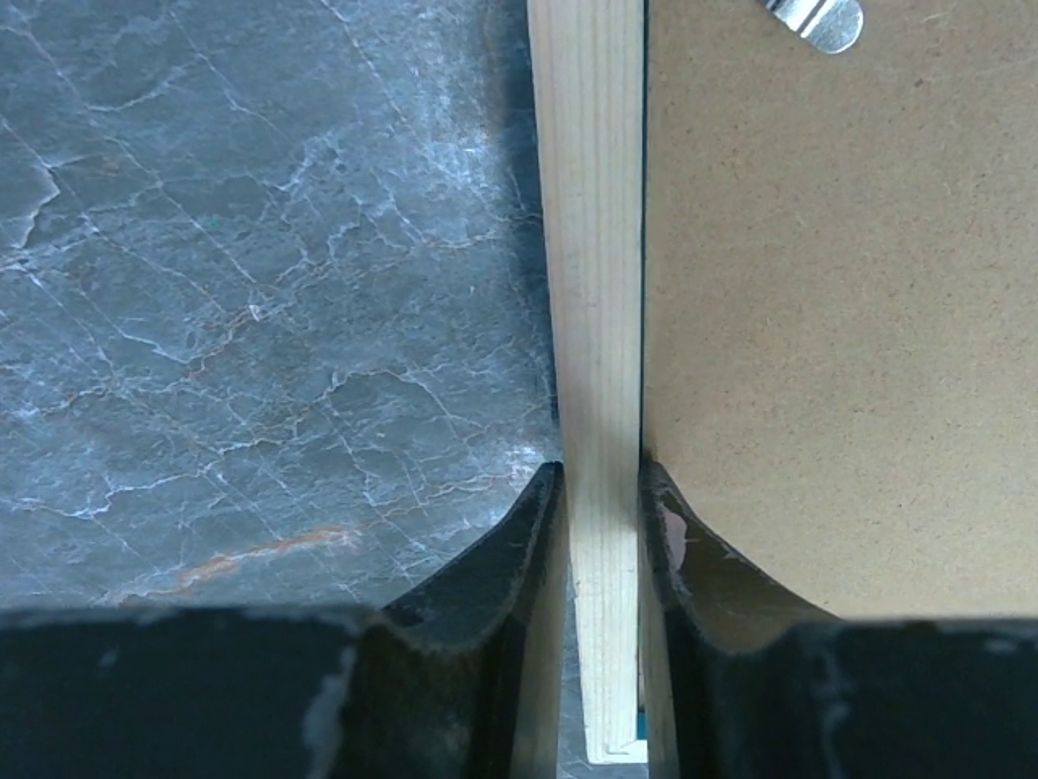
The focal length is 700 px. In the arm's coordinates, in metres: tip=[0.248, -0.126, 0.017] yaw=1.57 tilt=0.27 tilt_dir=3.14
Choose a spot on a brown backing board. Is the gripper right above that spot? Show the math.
Brown backing board: pixel (965, 296)
Spot straight below the gripper: (602, 477)
Offset right in the picture ≈ 0.067 m
Offset up in the picture ≈ 0.042 m
Picture right, in the arm's axes = (cos(yaw), sin(yaw)) = (cos(1.57), sin(1.57)) = (0.001, 1.000)
Picture up, in the arm's axes = (-sin(yaw), cos(yaw)) = (-1.000, 0.001)
Move = offset right × picture right + offset up × picture up = 0.067 × (0.001, 1.000) + 0.042 × (-1.000, 0.001) = (-0.042, 0.067) m
Goal = tip + move = (0.248, -0.126) + (-0.042, 0.067) = (0.206, -0.059) m
Distance to move = √((-0.042)² + 0.067²) = 0.079 m
Lined up (within 0.02 m)? 0.079 ≥ 0.02, so no
